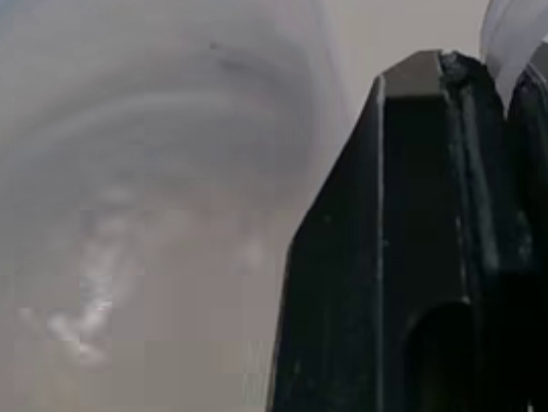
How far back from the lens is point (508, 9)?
7.2 cm, roughly.
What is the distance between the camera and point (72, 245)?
I'd estimate 13.4 cm.
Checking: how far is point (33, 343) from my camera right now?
Roughly 13.5 cm from the viewpoint.
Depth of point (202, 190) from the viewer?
Around 12.8 cm.
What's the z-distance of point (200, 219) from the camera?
Maybe 12.9 cm.
